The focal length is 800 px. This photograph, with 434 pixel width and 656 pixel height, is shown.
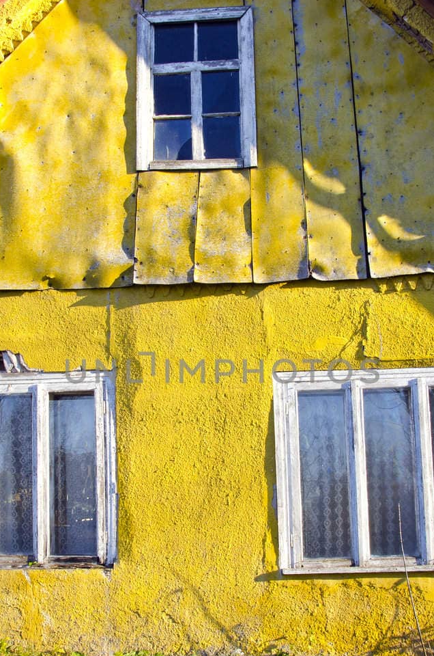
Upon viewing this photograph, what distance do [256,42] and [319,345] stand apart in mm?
2336

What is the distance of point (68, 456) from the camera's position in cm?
568

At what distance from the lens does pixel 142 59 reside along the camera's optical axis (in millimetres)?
6133

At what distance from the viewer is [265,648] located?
5.24 m

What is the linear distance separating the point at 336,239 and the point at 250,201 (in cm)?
68

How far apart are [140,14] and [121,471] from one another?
3429 millimetres

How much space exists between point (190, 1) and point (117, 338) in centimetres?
265

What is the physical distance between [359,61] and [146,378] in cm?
278

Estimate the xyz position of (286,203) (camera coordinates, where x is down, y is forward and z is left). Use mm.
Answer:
(-879, 5729, -491)

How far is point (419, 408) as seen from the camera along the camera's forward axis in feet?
17.9

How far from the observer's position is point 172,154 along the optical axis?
6.06 meters

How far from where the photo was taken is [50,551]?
5.58 metres

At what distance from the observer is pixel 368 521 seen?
17.7ft

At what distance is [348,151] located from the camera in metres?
5.78

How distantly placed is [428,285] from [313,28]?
212 cm

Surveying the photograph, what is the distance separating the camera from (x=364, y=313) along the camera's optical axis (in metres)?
5.57

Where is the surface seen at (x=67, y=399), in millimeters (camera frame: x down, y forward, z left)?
(515, 5751, 1078)

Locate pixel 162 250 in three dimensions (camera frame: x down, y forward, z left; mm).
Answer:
(-542, 5676, 382)
